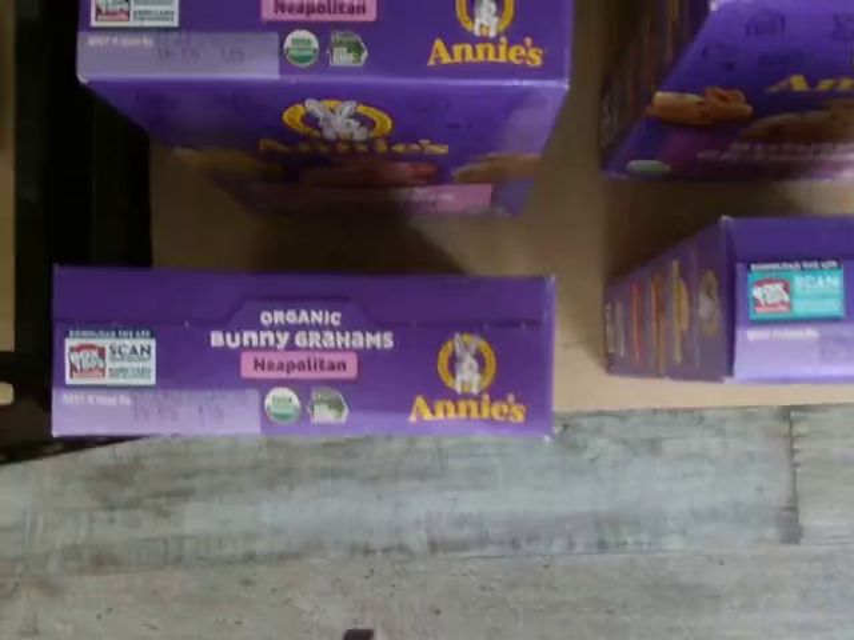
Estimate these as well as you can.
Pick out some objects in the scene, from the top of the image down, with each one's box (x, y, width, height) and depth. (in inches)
- purple cracker box: [77, 0, 497, 215]; 9.4 in
- purple cracker box: [600, 0, 254, 180]; 11.3 in
- purple cracker box: [606, 216, 248, 167]; 8.5 in
- purple cracker box: [52, 268, 503, 168]; 8.6 in

